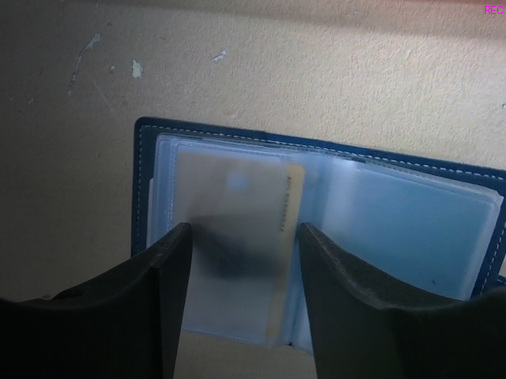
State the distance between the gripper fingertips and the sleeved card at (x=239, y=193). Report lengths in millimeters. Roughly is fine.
16 mm
